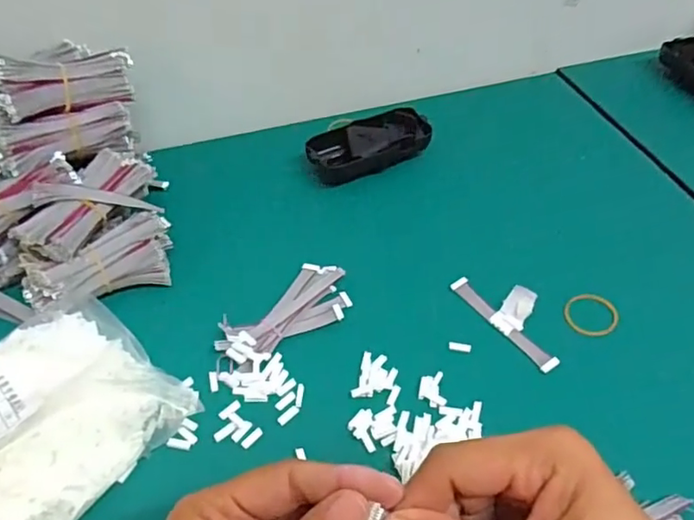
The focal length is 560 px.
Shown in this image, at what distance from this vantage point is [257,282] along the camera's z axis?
425 mm

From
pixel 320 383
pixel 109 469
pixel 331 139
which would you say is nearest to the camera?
pixel 109 469

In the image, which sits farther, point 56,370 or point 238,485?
point 56,370

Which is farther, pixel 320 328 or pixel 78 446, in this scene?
pixel 320 328

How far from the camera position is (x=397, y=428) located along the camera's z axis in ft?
1.088

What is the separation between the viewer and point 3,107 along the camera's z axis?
0.383m

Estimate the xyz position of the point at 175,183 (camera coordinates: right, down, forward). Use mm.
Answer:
(-152, -68, 498)

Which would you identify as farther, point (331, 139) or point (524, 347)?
point (331, 139)

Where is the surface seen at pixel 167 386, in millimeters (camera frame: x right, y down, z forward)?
(-112, 79, 350)

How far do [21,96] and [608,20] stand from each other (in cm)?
54.9

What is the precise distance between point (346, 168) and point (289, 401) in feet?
0.749

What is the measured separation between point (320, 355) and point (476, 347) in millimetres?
103

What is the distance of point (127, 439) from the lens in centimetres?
32.5

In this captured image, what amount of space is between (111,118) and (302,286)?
7.63 inches

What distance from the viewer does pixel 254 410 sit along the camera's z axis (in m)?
0.345

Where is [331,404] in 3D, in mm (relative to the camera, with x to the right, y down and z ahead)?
(-9, 89, 345)

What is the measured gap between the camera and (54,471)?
303 millimetres

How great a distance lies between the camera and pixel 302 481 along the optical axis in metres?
0.214

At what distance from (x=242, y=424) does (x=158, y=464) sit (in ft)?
0.169

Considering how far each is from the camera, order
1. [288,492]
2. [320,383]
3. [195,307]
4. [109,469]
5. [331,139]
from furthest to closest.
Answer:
[331,139] → [195,307] → [320,383] → [109,469] → [288,492]

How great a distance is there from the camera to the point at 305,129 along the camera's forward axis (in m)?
0.554

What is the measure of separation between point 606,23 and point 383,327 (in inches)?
16.93

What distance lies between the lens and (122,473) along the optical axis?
316mm
